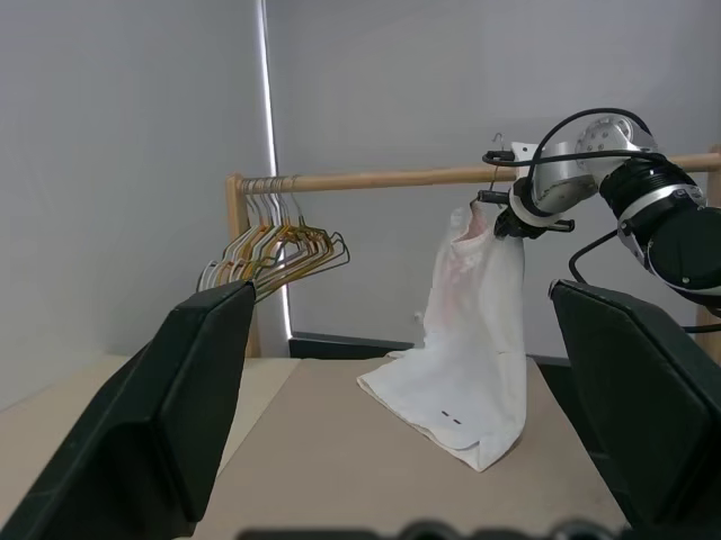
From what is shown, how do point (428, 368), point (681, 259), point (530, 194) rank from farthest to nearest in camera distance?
point (428, 368) > point (530, 194) > point (681, 259)

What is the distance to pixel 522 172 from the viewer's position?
18.53 inches

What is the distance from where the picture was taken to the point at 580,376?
3.68 inches

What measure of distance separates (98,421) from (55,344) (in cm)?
80.3

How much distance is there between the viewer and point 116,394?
63mm

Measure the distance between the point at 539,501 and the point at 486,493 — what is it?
4.6cm

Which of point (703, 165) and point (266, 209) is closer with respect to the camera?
point (703, 165)

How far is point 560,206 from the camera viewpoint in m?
0.448

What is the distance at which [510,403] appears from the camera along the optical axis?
515 mm

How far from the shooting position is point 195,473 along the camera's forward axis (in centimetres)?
7.1

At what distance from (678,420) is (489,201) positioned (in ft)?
1.608

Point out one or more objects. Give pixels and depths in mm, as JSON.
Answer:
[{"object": "wooden rail", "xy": [383, 177], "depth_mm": 760}, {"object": "large white thin-fabric shorts", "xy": [480, 336], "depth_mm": 588}]

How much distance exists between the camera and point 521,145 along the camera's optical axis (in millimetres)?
481

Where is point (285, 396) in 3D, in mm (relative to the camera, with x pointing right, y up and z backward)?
(-109, -182, -643)

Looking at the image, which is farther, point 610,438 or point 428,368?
point 428,368

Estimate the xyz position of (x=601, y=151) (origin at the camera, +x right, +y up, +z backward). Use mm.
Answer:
(211, 106, -387)

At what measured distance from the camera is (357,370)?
721 millimetres

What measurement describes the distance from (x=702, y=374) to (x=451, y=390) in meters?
0.584
